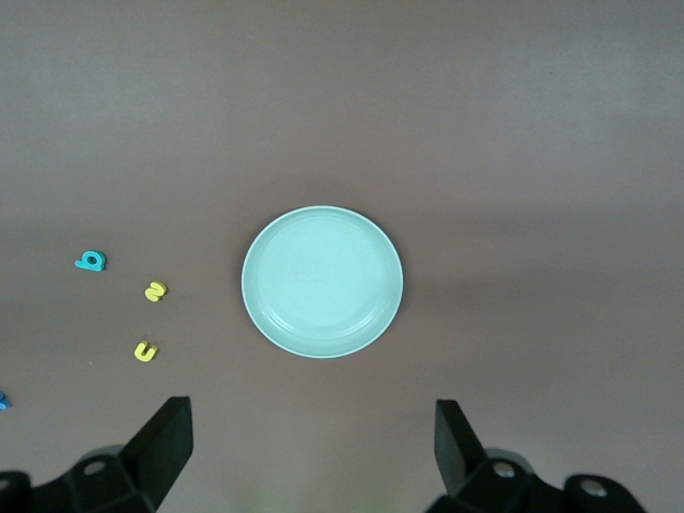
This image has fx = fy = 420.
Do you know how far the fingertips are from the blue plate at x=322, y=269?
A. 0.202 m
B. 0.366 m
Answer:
B.
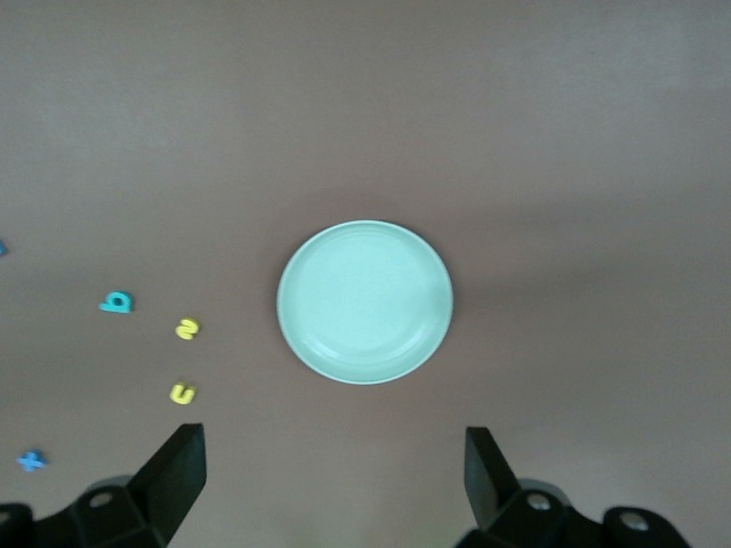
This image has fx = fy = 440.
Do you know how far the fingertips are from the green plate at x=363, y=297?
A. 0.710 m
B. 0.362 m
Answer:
B.
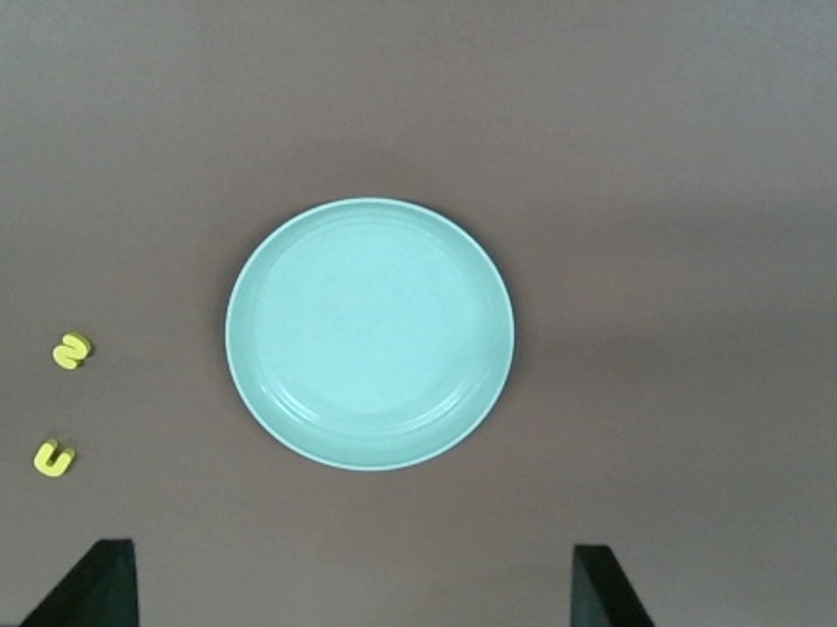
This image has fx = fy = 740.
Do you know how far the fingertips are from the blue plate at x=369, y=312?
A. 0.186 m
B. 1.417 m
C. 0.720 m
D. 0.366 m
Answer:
D.
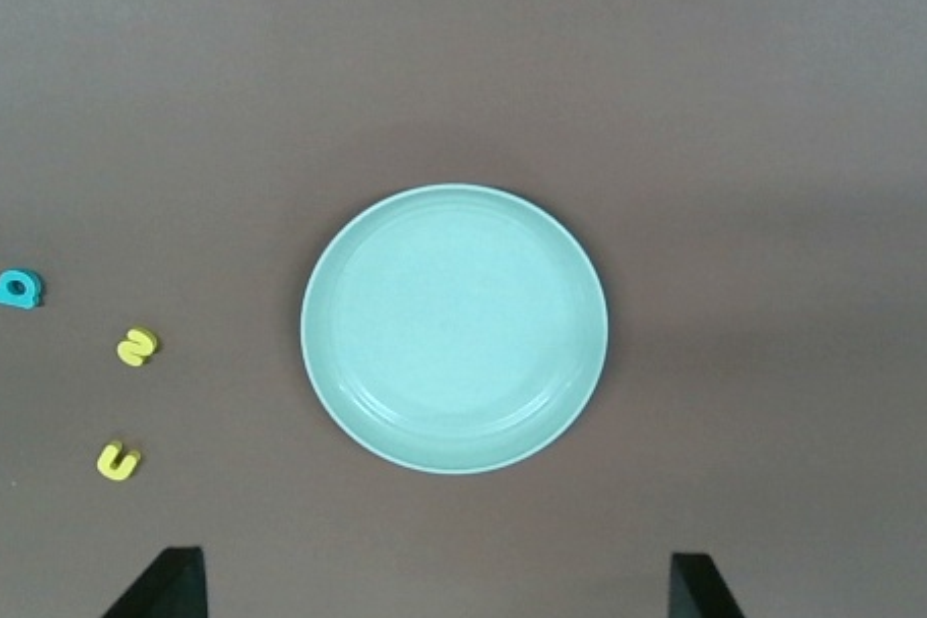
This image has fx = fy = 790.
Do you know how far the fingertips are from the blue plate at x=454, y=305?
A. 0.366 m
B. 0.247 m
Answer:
A.
